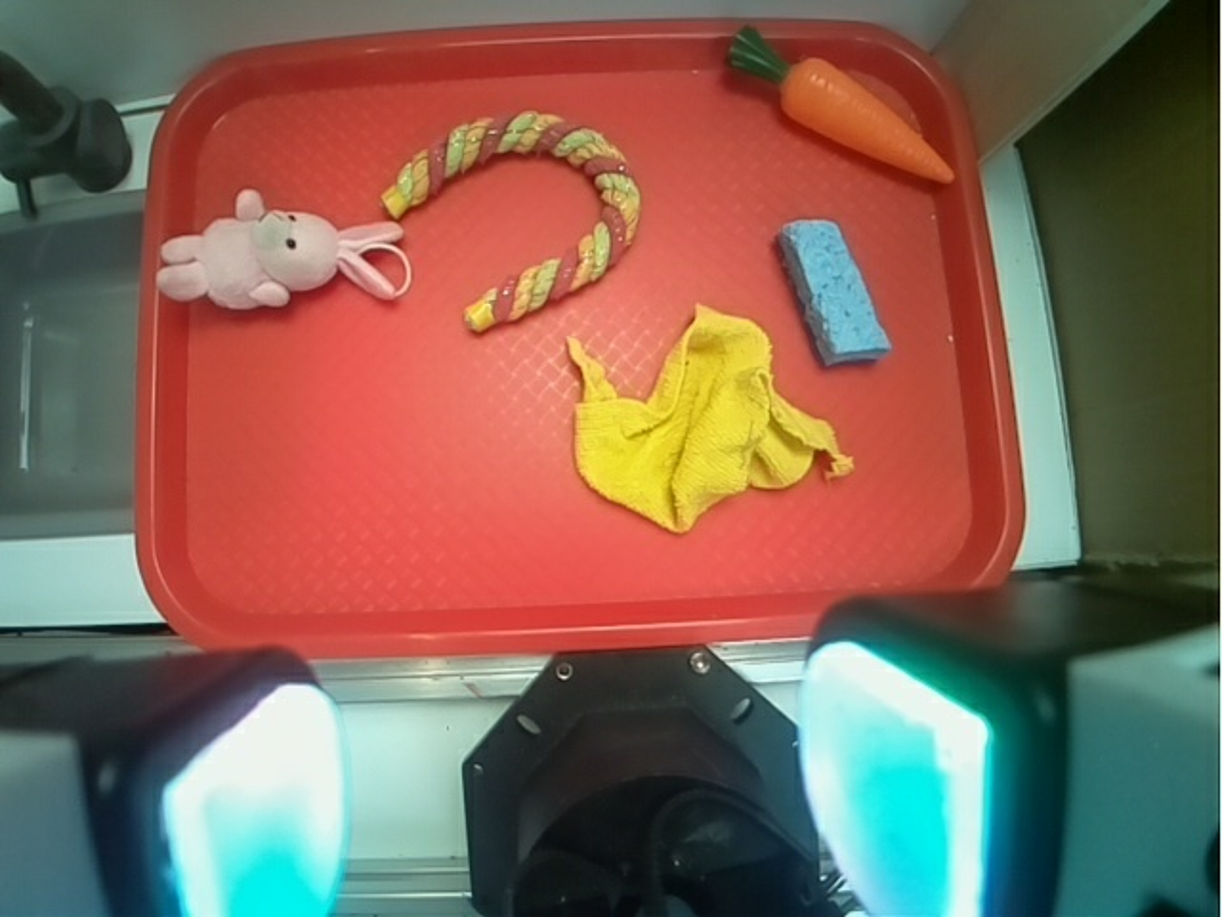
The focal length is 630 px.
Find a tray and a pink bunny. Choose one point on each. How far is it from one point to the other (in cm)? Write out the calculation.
Tray: at (358, 486), depth ≈ 28.6 cm
Pink bunny: at (252, 258), depth ≈ 27.1 cm
Difference in the image plane ≈ 10.9 cm
Depth difference = 28.6 - 27.1 = 1.5 cm
Straight-line distance = √(difference in the image plane² + depth difference²) = √(10.9² + 1.5²) = 11.0 cm
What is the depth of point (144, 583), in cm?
26.5
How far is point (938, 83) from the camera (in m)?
0.296
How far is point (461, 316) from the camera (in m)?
0.295
